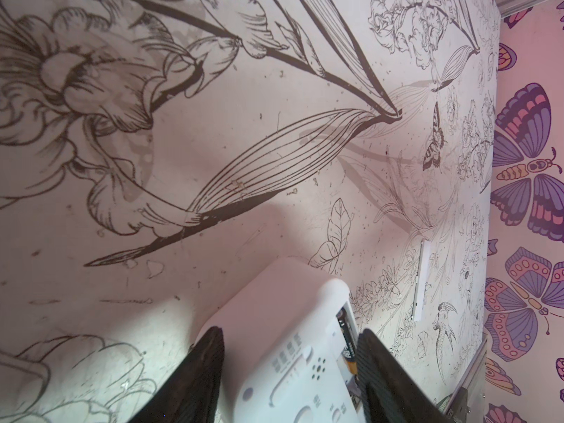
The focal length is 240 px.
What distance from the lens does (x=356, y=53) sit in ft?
0.62

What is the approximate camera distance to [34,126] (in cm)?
8.4

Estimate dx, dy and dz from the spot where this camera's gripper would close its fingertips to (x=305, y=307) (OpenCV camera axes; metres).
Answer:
(0.006, -0.009, 0.011)

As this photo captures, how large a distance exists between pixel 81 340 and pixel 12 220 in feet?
0.16

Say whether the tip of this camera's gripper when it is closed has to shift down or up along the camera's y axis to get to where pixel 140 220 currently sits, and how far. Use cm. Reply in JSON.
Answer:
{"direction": "up", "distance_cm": 4.5}

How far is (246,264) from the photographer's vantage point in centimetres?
13.9

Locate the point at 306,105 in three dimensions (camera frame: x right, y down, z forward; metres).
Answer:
(0.017, -0.068, 0.160)

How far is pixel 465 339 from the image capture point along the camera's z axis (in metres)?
0.46

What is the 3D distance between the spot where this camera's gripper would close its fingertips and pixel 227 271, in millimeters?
53

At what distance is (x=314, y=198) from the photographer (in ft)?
0.56

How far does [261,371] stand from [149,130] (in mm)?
104

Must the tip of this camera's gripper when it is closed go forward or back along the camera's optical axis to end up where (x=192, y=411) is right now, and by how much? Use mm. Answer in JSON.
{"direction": "back", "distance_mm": 36}

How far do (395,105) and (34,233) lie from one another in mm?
271

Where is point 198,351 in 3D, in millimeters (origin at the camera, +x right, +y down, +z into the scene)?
(-27, 43, 80)

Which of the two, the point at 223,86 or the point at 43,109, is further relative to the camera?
the point at 223,86

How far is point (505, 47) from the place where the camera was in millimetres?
521

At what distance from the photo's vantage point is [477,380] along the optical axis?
1.768 ft

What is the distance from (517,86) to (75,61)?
77.2 centimetres

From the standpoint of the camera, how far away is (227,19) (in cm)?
12.2

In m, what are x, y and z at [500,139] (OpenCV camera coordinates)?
(0.521, -0.161, 0.540)

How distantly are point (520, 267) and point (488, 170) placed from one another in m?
0.23

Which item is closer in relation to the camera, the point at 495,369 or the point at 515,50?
the point at 515,50

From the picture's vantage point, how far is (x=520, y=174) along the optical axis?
1.694ft

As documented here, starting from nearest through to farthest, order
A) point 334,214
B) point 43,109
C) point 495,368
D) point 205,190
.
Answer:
1. point 43,109
2. point 205,190
3. point 334,214
4. point 495,368

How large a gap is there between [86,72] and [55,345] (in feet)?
0.31

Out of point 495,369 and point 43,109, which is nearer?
point 43,109

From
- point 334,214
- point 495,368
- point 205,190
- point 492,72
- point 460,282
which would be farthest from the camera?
point 495,368
